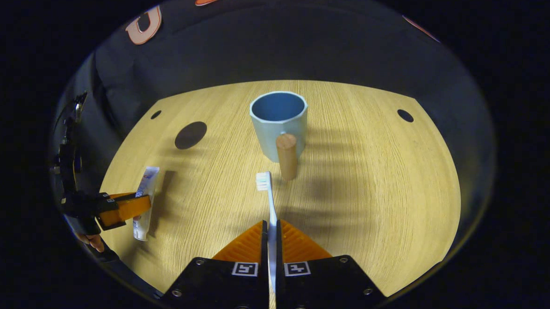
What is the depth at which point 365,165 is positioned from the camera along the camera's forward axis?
0.762 ft

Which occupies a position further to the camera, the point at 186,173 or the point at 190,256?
the point at 186,173

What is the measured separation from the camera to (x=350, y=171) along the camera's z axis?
0.755 feet

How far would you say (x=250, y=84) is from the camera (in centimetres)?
45.9

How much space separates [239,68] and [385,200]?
551 millimetres

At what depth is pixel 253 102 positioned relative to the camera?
0.209 m

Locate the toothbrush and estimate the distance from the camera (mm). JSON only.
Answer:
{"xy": [273, 214], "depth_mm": 147}

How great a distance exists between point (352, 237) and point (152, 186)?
33.9 centimetres

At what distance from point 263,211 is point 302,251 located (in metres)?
0.130

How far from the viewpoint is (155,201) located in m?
0.232

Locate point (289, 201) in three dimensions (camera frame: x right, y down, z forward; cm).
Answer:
(2.1, 8.0, 21.3)

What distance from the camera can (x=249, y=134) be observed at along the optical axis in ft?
1.011

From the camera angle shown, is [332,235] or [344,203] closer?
[332,235]

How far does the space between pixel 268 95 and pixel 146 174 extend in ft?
0.904

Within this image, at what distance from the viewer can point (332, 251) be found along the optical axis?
15.6cm

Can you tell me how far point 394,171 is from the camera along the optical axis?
21.4 cm

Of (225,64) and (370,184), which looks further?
(225,64)

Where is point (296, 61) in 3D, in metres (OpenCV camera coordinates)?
(0.065, -0.312, 0.362)
